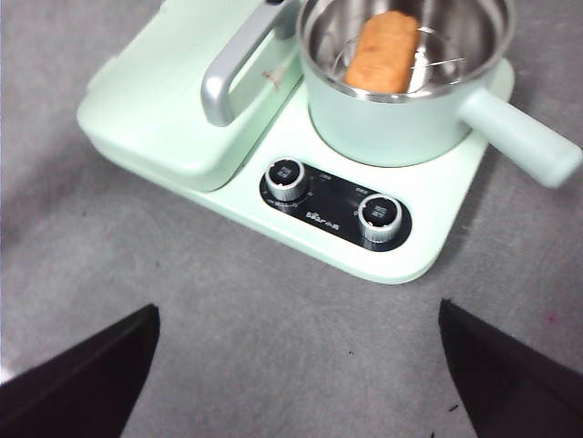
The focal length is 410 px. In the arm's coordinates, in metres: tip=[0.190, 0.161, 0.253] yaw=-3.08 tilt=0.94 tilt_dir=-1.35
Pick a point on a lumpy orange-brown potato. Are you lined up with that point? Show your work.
Lumpy orange-brown potato: pixel (379, 68)
Going straight down, the gripper lands at: (360, 413)
Gap right in the picture ≈ 0.040 m
Gap up in the picture ≈ 0.207 m
Picture right, in the arm's axes = (cos(yaw), sin(yaw)) = (cos(-3.08), sin(-3.08)) = (-0.998, -0.062)
Picture up, in the arm's axes = (-sin(yaw), cos(yaw)) = (0.062, -0.998)
Move = gap right × picture right + gap up × picture up = 0.040 × (-0.998, -0.062) + 0.207 × (0.062, -0.998) = (-0.027, -0.209) m
New position = tip + move = (0.190, 0.161) + (-0.027, -0.209) = (0.163, -0.048) m
Distance to move = √((-0.027)² + (-0.209)²) = 0.211 m
Lined up (within 0.02 m)? 0.211 ≥ 0.02, so no
